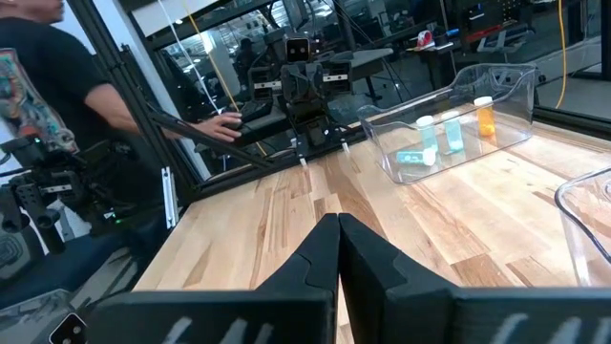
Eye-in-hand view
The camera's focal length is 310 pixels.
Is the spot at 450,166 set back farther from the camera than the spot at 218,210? no
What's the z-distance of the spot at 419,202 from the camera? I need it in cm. Looking through the camera, the spot at 419,202 is about 42.7 cm away.
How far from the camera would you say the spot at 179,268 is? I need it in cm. The camera sees the spot at 179,268 at a depth of 49.7 cm.
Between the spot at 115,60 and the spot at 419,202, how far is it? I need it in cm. The direct distance between the spot at 419,202 and the spot at 115,60 works out to 66.9 cm.
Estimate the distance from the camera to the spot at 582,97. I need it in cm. The distance from the camera to the spot at 582,97 comes out to 243.2 cm.
